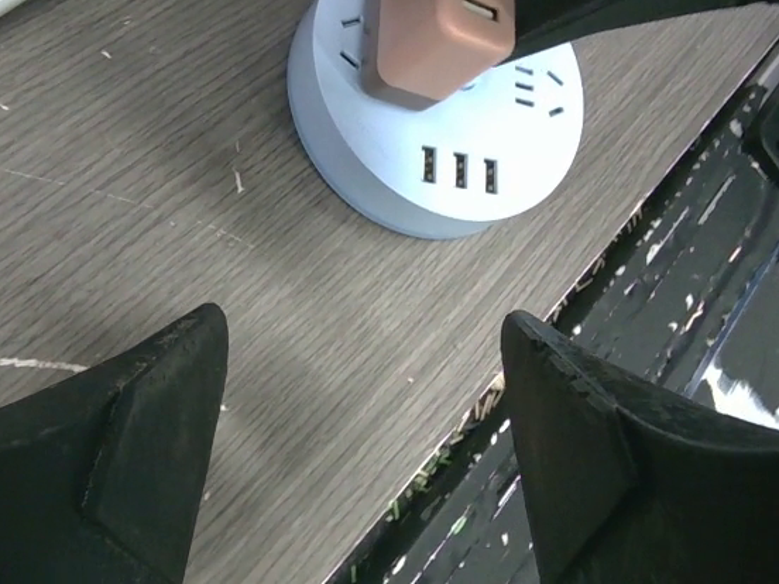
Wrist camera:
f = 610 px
Q: If you cropped rows off the top of the photo one at a time, which of the plug located at 435,13 or the socket located at 438,177 would disappear first?
A: the plug
Q: Taking image rows numbered from the top, is the row of the socket located at 438,177 minus the row of the plug located at 435,13 positive or negative?
A: positive
